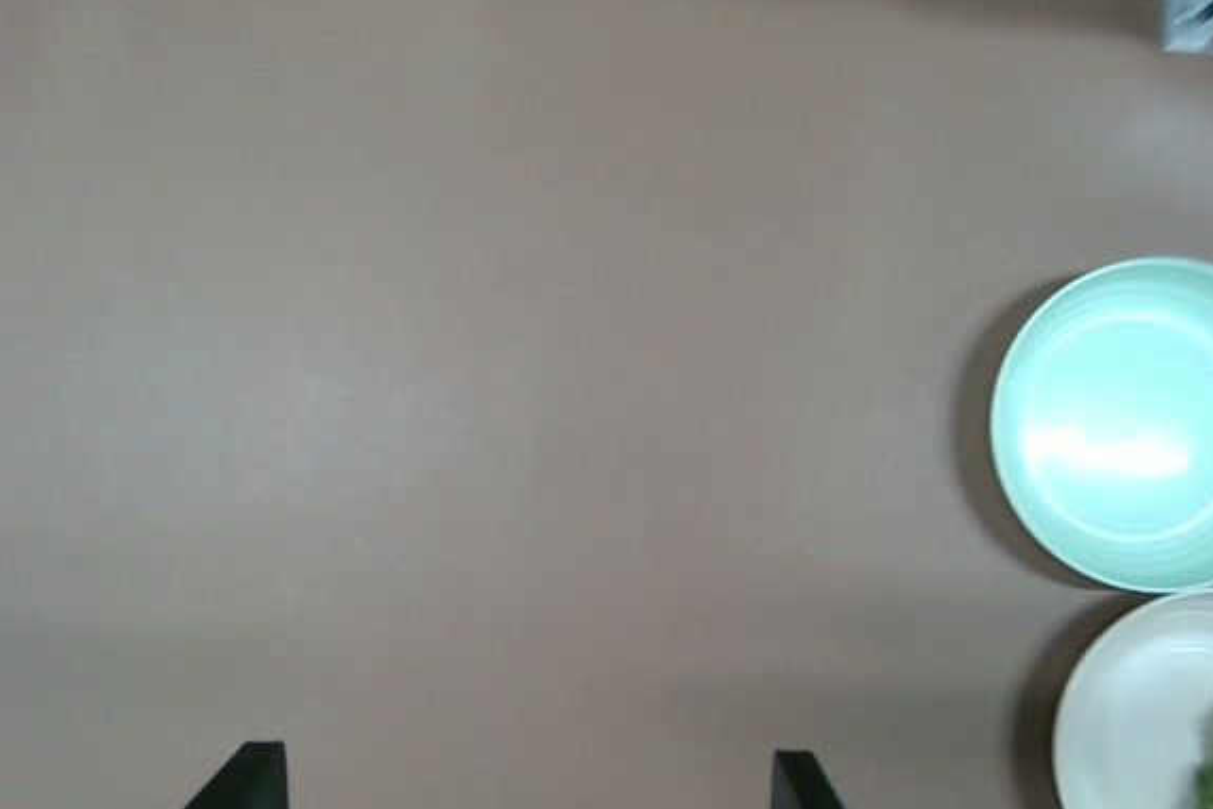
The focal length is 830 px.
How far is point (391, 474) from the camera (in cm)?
51.1
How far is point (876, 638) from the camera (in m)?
0.506
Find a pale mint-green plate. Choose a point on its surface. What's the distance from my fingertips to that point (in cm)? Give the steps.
Where the fingertips would meet: pixel (530, 789), depth ≈ 16.4 cm
Pale mint-green plate: pixel (1124, 385), depth ≈ 50.2 cm
Ahead = object depth - fingertip depth = 50.2 - 16.4 = 33.8 cm
Right of the fingertips ≈ 34.4 cm
Down from the fingertips ≈ -12.0 cm
Distance = sqrt(ahead^2 + right^2 + down^2) = sqrt(33.8^2 + 34.4^2 + (-12.0)^2) = 49.7 cm
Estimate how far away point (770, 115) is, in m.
0.514
